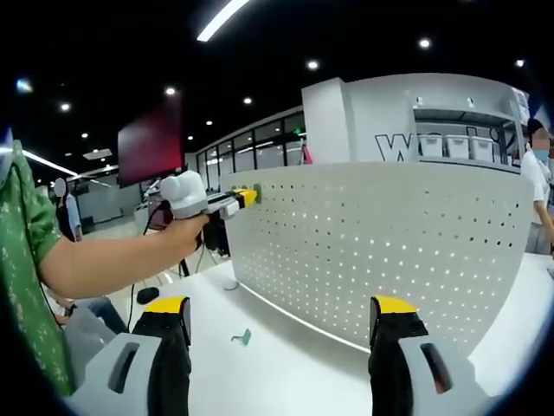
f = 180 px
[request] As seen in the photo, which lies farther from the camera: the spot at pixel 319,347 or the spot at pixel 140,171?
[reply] The spot at pixel 140,171
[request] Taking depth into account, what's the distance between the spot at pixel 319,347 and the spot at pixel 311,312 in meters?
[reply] Approx. 0.088 meters
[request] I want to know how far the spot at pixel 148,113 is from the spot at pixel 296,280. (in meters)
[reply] Approx. 0.932 meters
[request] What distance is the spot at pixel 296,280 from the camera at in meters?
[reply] Approx. 0.385 meters
